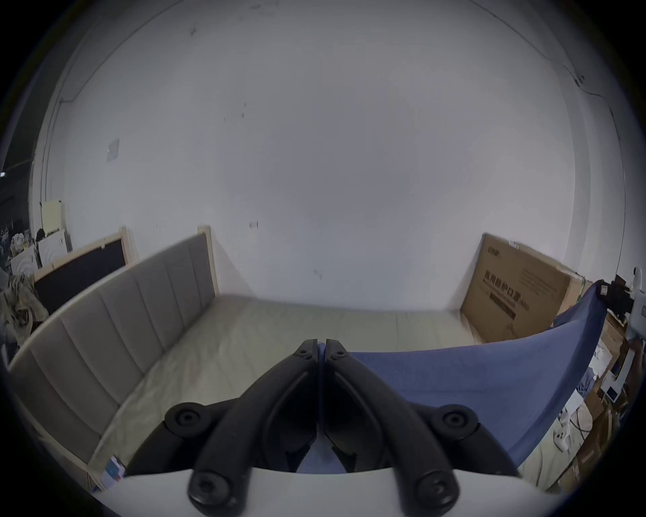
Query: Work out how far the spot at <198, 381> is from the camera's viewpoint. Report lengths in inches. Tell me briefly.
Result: About 18.2 inches from the camera.
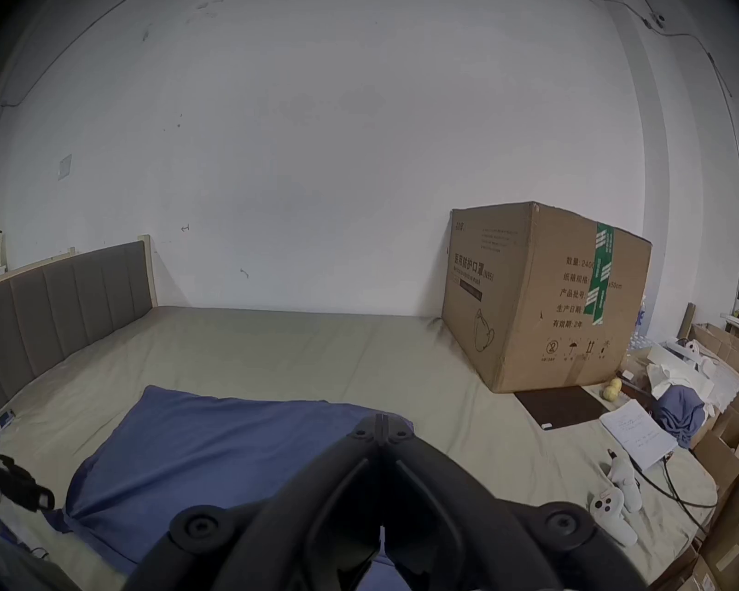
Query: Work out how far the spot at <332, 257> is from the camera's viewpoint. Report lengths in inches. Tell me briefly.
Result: About 44.3 inches from the camera.
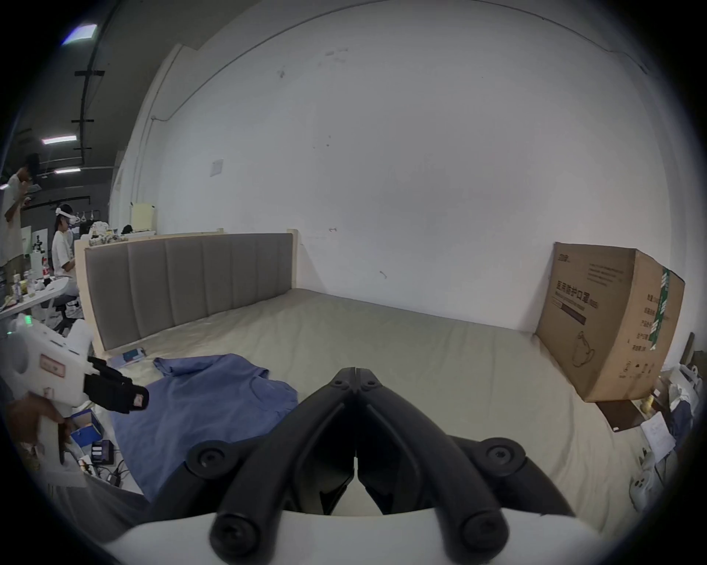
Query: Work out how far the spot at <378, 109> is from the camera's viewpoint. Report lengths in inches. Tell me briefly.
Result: About 37.6 inches from the camera.
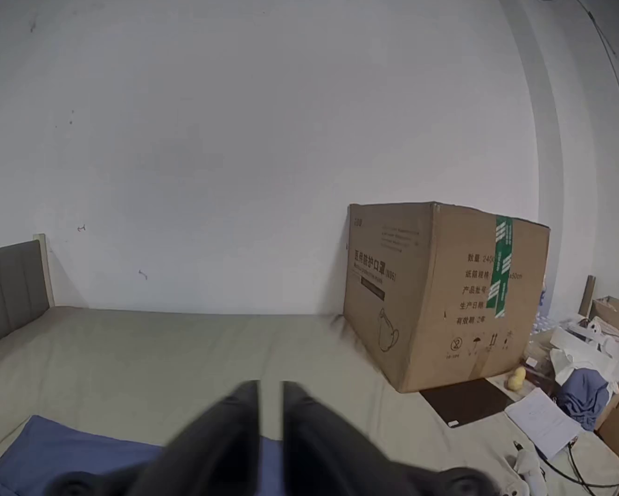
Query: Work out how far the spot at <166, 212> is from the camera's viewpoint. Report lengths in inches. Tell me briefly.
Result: About 40.1 inches from the camera.
